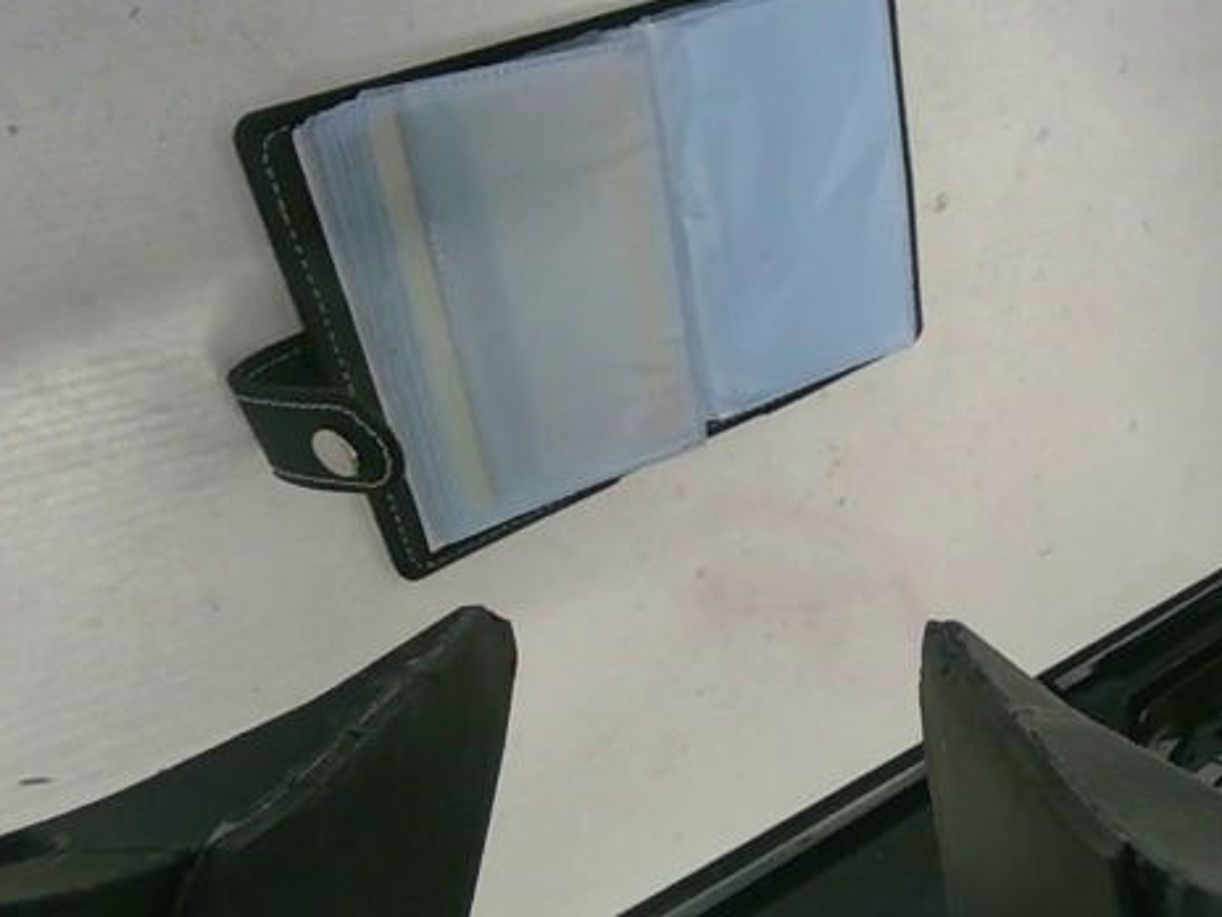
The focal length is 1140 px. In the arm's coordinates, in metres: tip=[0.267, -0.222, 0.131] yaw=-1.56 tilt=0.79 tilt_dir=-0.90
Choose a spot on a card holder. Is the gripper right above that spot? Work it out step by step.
Card holder: pixel (588, 212)
Where the gripper would land: (376, 402)
Gap right in the image ≈ 0.047 m
Gap up in the image ≈ 0.034 m
Image right, in the arm's axes = (cos(yaw), sin(yaw)) = (cos(-1.56), sin(-1.56)) = (0.011, -1.000)
Image up, in the arm's axes = (-sin(yaw), cos(yaw)) = (1.000, 0.011)
Move = gap right * image right + gap up * image up = 0.047 * (0.011, -1.000) + 0.034 * (1.000, 0.011) = (0.035, -0.047) m
Goal = tip + move = (0.267, -0.222) + (0.035, -0.047) = (0.302, -0.269) m
Length of the move = sqrt(0.035^2 + (-0.047)^2) = 0.059 m
Lined up (within 0.02 m)? 0.059 >= 0.02, so no
